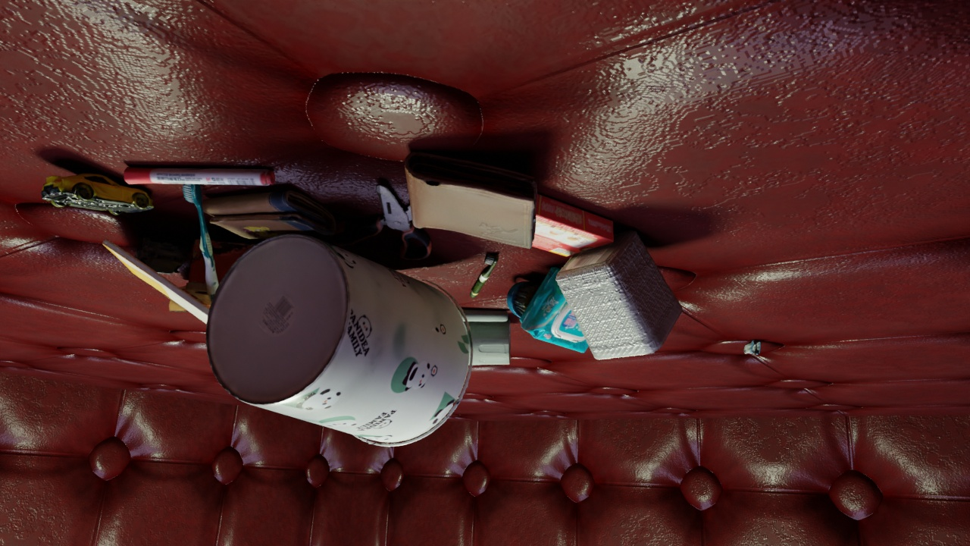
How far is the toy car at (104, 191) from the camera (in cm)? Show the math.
Edge pixels: (42, 187), (152, 202)
True size ≈ 11.1 cm
Size in the image = √((152 - 42)² + (202 - 187)²) = 111 px
Focal length ≈ 700 px
Depth = focal length × true size / size in the image = 700 × 11.1 / 111 = 70.0 cm
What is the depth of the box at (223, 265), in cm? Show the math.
Edge pixels: (252, 243), (206, 305)
True size ≈ 9.9 cm
Size in the image = √((252 - 206)² + (305 - 243)²) = 77 px
Depth = focal length × true size / size in the image = 700 × 9.9 / 77 = 90.0 cm
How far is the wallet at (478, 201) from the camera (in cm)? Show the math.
Edge pixels: (407, 185), (535, 211)
True size ≈ 12.1 cm
Size in the image = √((535 - 407)² + (211 - 185)²) = 131 px
Depth = focal length × true size / size in the image = 700 × 12.1 / 131 = 64.7 cm
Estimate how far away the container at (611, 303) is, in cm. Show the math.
Edge pixels: (597, 247), (649, 354)
True size ≈ 13.4 cm
Size in the image = √((649 - 597)² + (354 - 247)²) = 119 px
Depth = focal length × true size / size in the image = 700 × 13.4 / 119 = 78.8 cm
